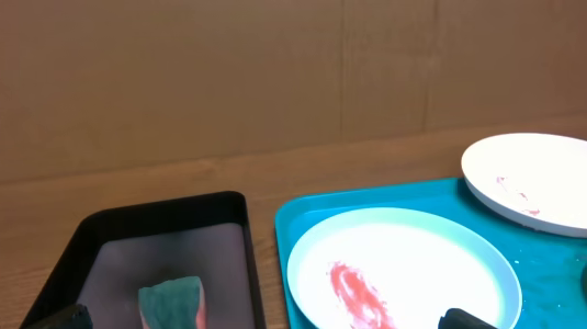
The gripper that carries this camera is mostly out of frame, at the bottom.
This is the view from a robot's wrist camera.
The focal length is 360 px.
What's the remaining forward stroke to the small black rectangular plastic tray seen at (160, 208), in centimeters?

Roughly 29.2 cm.

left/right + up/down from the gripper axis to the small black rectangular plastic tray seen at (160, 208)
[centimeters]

Left by 12.1 cm, down by 11.9 cm.

